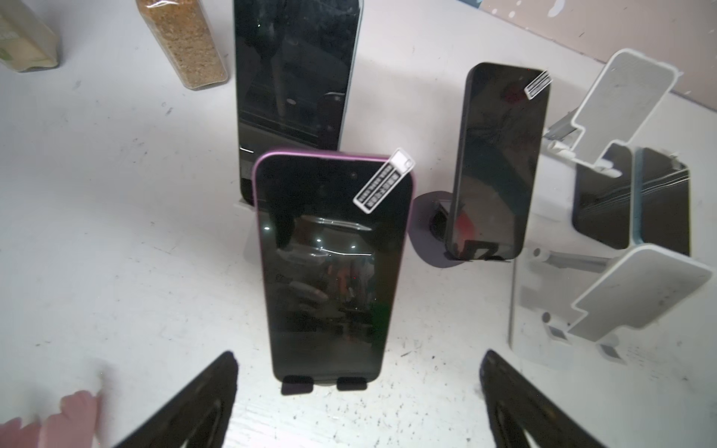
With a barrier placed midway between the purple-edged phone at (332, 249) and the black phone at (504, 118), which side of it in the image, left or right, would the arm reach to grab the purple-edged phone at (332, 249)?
left
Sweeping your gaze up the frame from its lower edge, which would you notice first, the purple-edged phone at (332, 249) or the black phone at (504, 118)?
the purple-edged phone
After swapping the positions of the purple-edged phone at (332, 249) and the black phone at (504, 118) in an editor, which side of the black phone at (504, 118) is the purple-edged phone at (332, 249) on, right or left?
right
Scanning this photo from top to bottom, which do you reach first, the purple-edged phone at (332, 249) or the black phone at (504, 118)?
the black phone
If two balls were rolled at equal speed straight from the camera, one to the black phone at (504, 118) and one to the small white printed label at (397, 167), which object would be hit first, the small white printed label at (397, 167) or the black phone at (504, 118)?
the small white printed label
